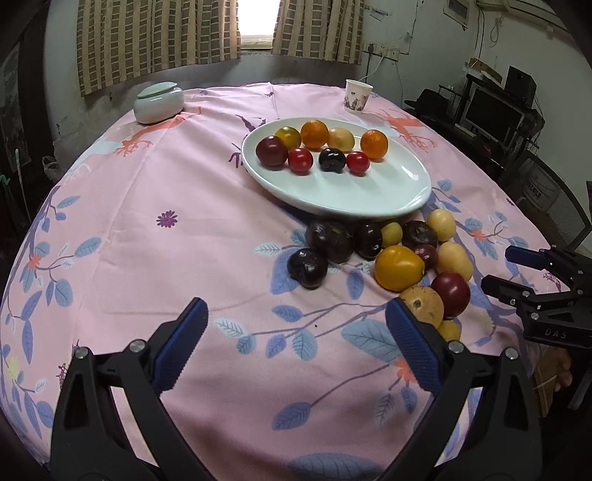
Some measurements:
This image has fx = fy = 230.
From this vantage point, how far off is the dark red plum at (x=271, y=152), in inches? Leave out the unit. 10.2
From the camera's point of view, which is nearer: the spot at (x=238, y=136) or the paper cup at (x=357, y=95)? spot at (x=238, y=136)
The white plate at (x=370, y=200) is how far from the pale lidded jar at (x=158, y=103), in inches? Leave out the unit. 19.9
Straight-line distance, the red tomato at (x=357, y=163) to the dark red plum at (x=271, y=152), in inches? Leave out the unit. 4.4
Tell me the distance between the pink printed cloth at (x=155, y=237) and the paper cup at (x=357, y=95). (in inches) Leave out the unit. 21.0
Which has the lower depth value, the spot at (x=316, y=253) or the pale lidded jar at (x=158, y=103)? spot at (x=316, y=253)
Work out how far the pink printed cloth at (x=155, y=237) is from the camera's viewpoint. (in inches) Leave out the unit. 7.8
What depth does the camera see the white plate at (x=370, y=200) at, in inches? Leave out the unit. 10.1
